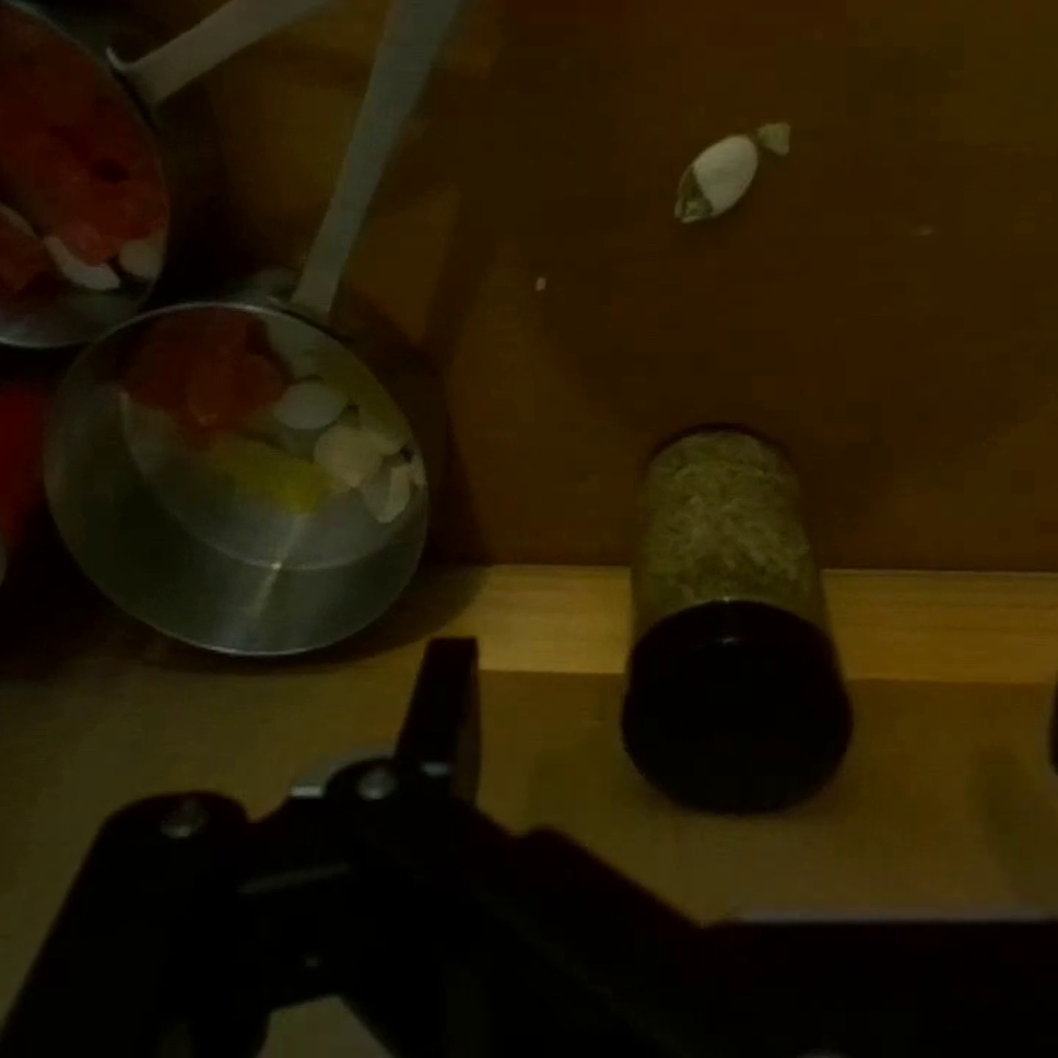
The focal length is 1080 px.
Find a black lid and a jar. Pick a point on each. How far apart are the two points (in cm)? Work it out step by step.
Black lid: at (736, 711), depth ≈ 22.3 cm
Jar: at (732, 606), depth ≈ 22.3 cm
Offset across the image ≈ 2.2 cm
Depth offset = 22.3 - 22.3 = 0.0 cm
Total distance = sqrt(offset across the image^2 + depth offset^2) = sqrt(2.2^2 + 0.0^2) = 2.2 cm
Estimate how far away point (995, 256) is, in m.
0.253
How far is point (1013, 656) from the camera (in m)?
0.273
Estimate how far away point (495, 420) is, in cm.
28.6
